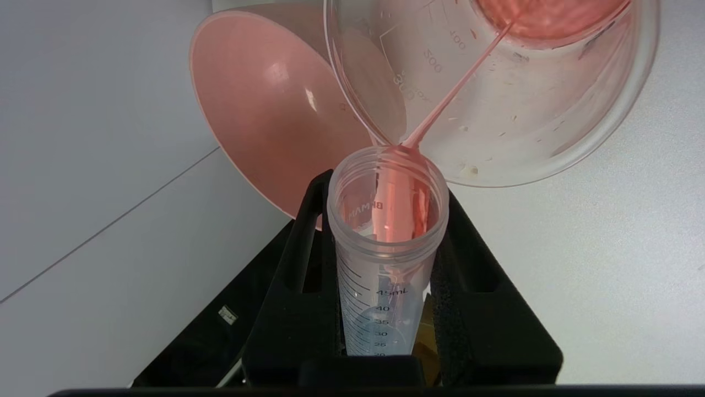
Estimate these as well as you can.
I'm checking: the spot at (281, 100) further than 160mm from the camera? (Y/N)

Y

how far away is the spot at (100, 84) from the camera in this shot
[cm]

25.1cm

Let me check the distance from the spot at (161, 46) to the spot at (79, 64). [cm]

6.2cm

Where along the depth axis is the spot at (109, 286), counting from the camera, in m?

0.391m

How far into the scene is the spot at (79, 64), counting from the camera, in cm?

23.0cm

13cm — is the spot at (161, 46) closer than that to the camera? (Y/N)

N

